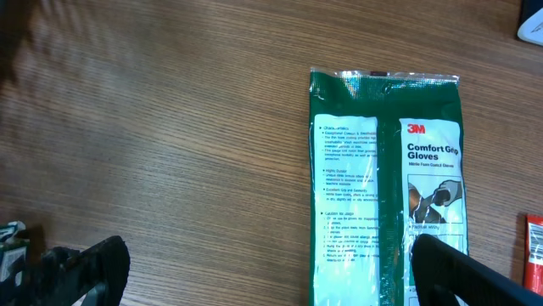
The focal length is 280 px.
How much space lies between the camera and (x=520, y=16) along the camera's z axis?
0.262 m

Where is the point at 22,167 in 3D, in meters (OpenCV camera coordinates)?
(-0.205, 0.011, 0.224)

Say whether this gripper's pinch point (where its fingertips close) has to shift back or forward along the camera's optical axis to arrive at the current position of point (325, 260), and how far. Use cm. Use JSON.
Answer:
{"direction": "forward", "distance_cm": 12.0}

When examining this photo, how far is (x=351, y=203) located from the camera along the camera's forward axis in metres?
0.221

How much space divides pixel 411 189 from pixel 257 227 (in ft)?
0.425

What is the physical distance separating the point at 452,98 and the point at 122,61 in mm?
294

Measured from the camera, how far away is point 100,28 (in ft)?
0.792

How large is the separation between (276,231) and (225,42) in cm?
17.1

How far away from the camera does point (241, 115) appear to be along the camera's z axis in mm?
238

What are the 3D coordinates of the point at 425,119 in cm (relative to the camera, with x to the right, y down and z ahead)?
(13.3, -3.0, 23.7)

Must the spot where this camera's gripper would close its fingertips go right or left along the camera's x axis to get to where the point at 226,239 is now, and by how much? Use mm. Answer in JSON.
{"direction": "left", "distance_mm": 36}

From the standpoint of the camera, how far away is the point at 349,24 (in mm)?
253

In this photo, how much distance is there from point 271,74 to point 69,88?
0.174m

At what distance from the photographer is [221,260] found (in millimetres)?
223

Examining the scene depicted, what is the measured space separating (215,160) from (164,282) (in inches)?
4.17

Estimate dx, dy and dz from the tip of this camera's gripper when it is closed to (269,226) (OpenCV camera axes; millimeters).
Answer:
(-1, 26, 132)

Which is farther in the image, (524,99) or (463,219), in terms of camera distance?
(524,99)

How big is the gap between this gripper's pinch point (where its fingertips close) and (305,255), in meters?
0.143

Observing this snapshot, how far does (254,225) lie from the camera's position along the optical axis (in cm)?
22.7

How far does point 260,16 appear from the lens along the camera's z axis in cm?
25.0

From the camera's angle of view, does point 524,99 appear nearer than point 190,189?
No

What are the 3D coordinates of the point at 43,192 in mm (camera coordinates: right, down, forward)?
(-186, 32, 222)

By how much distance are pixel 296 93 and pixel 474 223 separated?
0.191 m

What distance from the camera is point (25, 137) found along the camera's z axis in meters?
0.227
